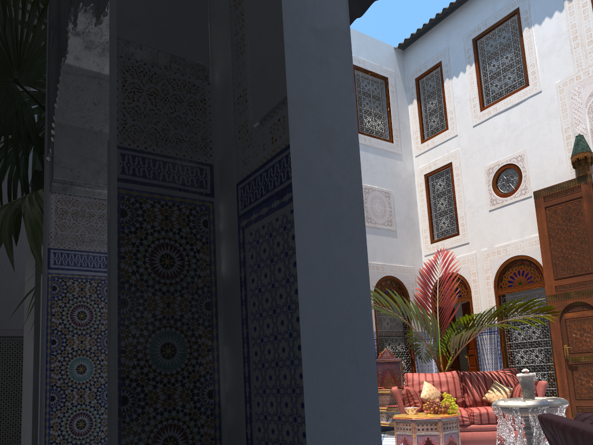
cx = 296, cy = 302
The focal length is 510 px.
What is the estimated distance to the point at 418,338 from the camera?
6023 millimetres

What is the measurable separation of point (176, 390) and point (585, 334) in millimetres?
4865

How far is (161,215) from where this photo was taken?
132 centimetres

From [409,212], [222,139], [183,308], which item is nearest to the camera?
[183,308]

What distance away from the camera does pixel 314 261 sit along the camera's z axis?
805 millimetres

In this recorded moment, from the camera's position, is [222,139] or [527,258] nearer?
[222,139]

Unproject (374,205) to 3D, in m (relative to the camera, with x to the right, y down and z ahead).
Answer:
(1.00, -1.25, 6.52)

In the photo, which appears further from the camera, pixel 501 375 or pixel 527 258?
pixel 527 258

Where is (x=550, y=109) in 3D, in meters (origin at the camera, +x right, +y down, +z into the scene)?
(2.73, -2.07, 5.45)

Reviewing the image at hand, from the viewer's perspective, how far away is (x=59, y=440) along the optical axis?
2.07m

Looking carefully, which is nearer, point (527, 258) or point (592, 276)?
point (592, 276)

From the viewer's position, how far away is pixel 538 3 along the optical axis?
5.60 meters

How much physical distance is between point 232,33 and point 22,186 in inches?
126

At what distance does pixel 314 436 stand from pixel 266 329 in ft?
1.41

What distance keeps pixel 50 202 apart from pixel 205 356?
1.33 metres

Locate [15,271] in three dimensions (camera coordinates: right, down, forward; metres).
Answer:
(-3.66, -0.41, 6.61)

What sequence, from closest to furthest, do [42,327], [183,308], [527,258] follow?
[183,308]
[42,327]
[527,258]

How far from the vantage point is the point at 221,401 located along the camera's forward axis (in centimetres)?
133

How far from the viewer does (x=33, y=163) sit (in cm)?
379

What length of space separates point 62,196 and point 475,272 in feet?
16.6

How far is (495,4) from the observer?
6068 millimetres

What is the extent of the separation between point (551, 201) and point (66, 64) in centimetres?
479

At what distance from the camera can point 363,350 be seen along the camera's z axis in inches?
32.8
